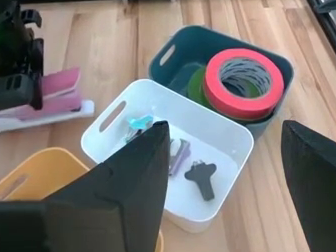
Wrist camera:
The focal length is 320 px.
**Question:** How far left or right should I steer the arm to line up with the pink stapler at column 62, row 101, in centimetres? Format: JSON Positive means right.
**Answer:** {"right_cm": -21.1}

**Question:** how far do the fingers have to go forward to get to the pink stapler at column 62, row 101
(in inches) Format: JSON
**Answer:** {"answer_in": 13.3}

